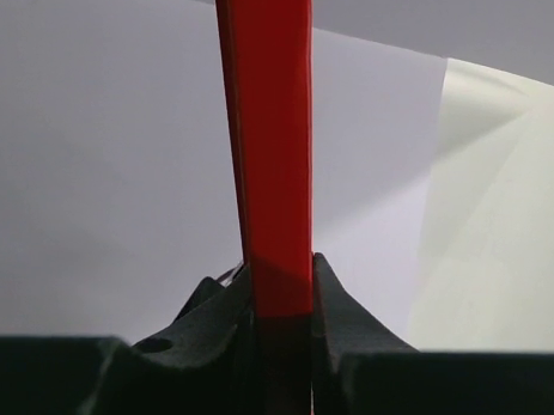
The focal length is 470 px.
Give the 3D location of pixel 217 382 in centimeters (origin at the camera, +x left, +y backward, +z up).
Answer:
(0.7, -6.0, -2.2)

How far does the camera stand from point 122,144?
0.826 metres

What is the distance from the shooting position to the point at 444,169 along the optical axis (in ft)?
3.127

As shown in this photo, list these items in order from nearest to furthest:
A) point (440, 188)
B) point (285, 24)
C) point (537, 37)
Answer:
1. point (285, 24)
2. point (537, 37)
3. point (440, 188)

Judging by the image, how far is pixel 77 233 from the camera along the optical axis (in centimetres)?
80.9

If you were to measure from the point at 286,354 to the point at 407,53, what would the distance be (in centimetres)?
90.9

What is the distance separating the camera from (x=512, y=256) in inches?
38.89

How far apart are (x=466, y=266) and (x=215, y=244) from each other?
526 mm

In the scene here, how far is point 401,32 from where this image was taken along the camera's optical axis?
809 mm

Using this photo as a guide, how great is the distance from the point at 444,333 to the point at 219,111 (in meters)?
0.638

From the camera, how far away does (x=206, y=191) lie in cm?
84.8

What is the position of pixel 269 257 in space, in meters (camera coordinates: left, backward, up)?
(0.001, -0.089, -0.009)

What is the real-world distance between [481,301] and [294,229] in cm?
101.0

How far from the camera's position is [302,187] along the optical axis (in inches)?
3.24

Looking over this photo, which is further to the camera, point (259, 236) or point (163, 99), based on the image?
point (163, 99)

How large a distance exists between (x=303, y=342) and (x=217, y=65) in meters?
0.821

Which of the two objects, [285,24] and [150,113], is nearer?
[285,24]

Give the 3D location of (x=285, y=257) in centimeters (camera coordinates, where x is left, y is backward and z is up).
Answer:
(-0.2, -8.8, -0.9)

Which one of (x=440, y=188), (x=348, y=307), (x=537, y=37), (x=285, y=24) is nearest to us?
(x=285, y=24)

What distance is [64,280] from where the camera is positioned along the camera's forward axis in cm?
80.5

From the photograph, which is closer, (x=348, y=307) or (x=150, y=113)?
(x=348, y=307)

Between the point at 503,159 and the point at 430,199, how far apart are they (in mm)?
199

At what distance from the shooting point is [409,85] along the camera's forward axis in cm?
90.3
